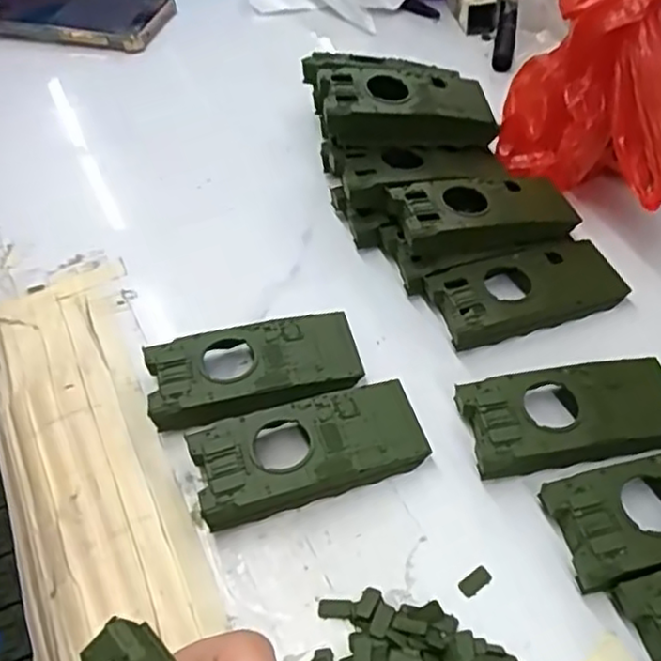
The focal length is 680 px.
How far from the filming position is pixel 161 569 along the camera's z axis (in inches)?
11.57

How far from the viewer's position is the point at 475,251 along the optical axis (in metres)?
0.374

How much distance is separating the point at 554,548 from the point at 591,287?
0.148 metres

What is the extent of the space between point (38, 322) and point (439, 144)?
10.29 inches

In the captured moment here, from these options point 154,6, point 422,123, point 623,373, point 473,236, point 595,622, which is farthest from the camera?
point 154,6

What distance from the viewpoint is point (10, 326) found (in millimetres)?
399

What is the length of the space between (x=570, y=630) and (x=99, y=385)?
255 mm

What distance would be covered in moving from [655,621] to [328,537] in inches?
5.38

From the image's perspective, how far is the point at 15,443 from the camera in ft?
1.129

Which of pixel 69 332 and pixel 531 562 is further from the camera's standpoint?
pixel 69 332

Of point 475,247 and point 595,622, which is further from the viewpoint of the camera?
point 475,247

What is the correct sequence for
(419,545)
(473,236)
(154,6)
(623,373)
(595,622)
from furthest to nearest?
(154,6), (473,236), (623,373), (419,545), (595,622)

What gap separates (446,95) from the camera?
0.420 metres

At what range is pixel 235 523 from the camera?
29.8 centimetres

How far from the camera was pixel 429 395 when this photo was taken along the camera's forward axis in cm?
34.1

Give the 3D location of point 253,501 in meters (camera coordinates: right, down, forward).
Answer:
(-0.033, 0.074, 0.293)

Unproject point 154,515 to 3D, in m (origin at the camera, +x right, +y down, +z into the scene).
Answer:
(-0.079, 0.084, 0.308)

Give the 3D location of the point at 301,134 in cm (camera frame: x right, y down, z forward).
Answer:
(-1.9, -14.0, 49.2)

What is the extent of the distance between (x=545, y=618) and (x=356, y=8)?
52.4 centimetres

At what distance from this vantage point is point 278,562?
0.293 meters

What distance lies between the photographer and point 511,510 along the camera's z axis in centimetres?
29.7

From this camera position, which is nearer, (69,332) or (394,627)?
(394,627)

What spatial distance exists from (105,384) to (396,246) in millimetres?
177
